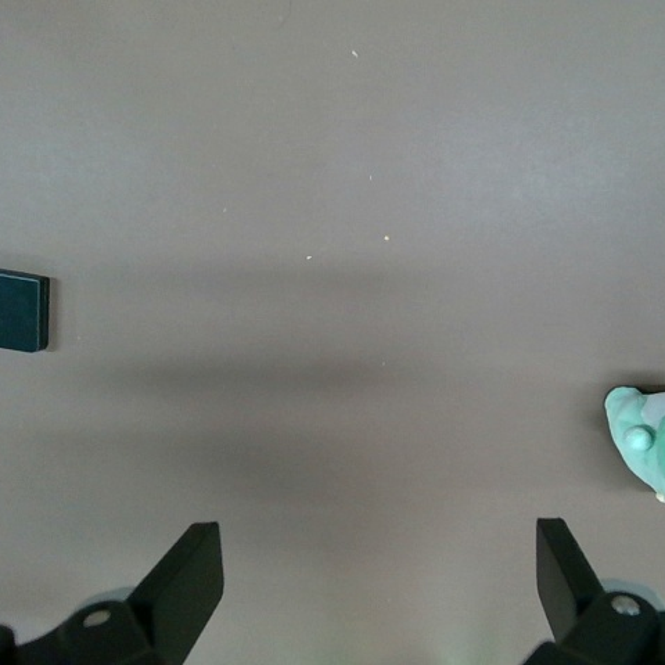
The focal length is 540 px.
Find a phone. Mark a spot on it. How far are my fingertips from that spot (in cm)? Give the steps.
Where the fingertips would meet: pixel (379, 529), depth ≈ 16.4 cm
Phone: pixel (10, 309), depth ≈ 56.6 cm
Forward = object depth - fingertip depth = 56.6 - 16.4 = 40.2 cm
Right of the fingertips ≈ -42.0 cm
Down from the fingertips ≈ -8.6 cm
Straight-line distance = √(forward² + right² + down²) = √(40.2² + (-42.0)² + (-8.6)²) = 58.8 cm
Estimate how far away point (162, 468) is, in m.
0.618
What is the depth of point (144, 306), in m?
0.577
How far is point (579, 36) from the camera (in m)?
0.502
